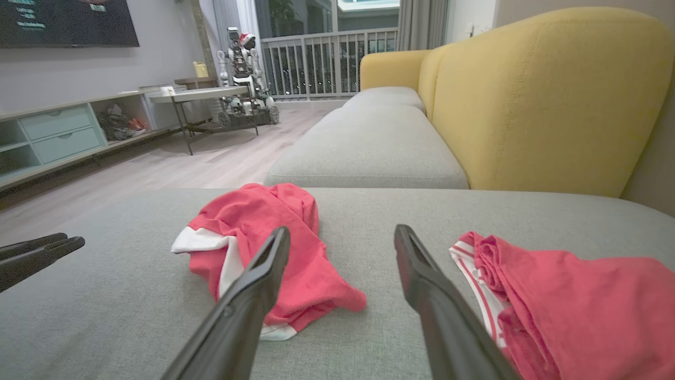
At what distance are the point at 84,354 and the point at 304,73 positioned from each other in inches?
173.49

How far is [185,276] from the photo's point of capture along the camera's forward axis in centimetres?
30.3

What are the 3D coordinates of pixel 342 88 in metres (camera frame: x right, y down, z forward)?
(0.082, -1.587, 4.112)

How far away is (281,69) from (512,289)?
4592mm

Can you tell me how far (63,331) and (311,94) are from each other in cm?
435.6

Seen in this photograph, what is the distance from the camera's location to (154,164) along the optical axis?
2.044m

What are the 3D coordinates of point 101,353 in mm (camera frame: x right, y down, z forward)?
(-217, 150, 231)

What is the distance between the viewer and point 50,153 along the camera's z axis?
165.7 centimetres

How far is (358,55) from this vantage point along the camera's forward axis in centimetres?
383.2

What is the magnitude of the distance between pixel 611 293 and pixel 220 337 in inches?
11.37

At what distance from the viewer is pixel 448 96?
3.565ft

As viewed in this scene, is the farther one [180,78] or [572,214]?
[180,78]

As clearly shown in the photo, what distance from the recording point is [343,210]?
41.3 cm

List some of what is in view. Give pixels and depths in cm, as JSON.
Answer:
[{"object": "garment", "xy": [253, 222], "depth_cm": 28.3}]

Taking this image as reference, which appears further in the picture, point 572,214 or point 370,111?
point 370,111

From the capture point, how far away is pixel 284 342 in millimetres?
228

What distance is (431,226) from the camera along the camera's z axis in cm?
35.9

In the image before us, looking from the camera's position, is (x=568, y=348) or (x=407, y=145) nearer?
(x=568, y=348)
